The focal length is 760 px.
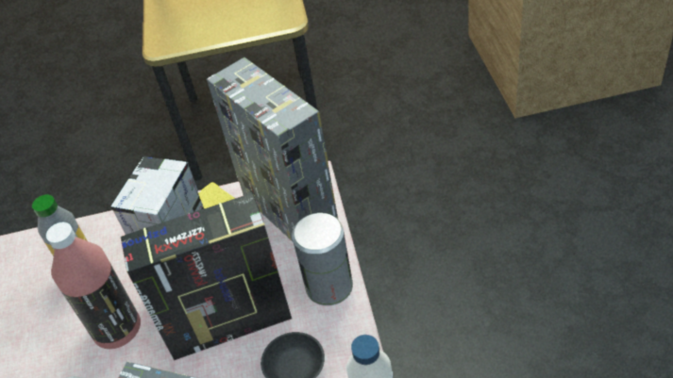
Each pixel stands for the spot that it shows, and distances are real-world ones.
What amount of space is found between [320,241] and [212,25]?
121.5 cm

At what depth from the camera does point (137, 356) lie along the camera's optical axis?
1.001 metres

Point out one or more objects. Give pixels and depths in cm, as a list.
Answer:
- box (274, 145): 94.3 cm
- bottle (92, 288): 92.4 cm

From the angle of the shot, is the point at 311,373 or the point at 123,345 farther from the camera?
the point at 123,345

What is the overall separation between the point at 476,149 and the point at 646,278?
1.965 ft

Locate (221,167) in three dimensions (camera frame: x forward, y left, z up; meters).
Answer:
(2.298, 0.351, 0.066)

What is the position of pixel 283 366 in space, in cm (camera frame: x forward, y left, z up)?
(96.1, 6.7, -22.6)

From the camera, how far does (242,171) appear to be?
1110 mm

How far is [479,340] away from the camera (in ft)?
5.865

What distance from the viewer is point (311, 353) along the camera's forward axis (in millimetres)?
966

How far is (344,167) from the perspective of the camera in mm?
2234

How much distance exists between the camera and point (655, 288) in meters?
1.829

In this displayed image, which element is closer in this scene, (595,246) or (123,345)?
(123,345)

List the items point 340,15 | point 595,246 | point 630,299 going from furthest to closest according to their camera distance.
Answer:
point 340,15, point 595,246, point 630,299

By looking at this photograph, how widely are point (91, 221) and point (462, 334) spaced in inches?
38.24

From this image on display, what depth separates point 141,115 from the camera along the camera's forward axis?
8.262ft

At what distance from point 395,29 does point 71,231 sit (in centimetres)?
195.2

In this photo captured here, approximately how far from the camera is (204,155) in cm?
234.5
